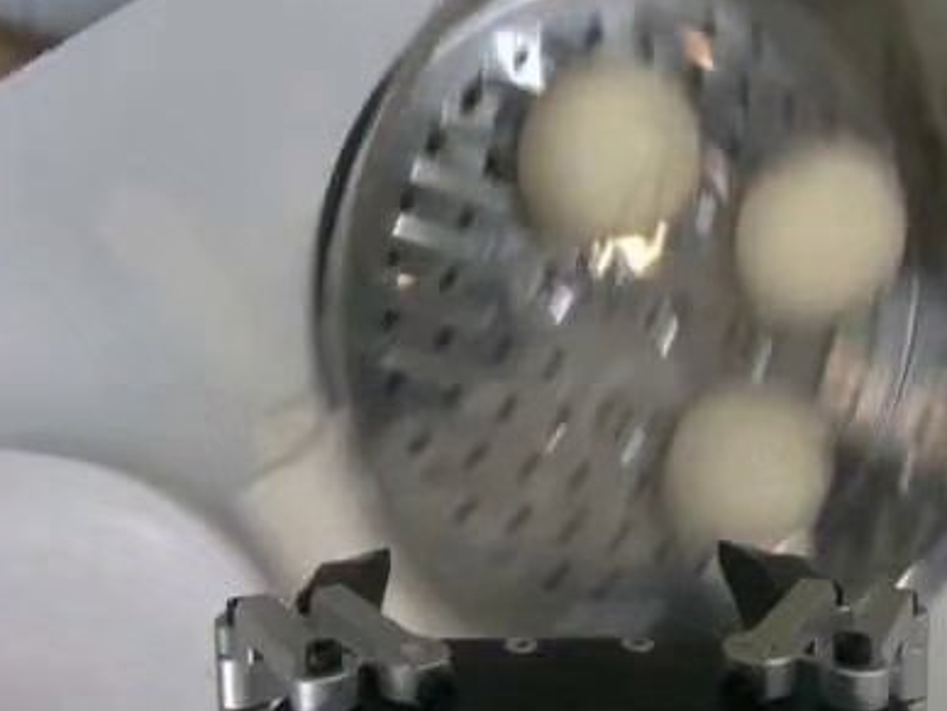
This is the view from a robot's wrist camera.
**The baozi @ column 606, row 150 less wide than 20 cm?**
yep

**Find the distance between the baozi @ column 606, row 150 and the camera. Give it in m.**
0.311 m

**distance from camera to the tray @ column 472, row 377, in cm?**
33.6 cm

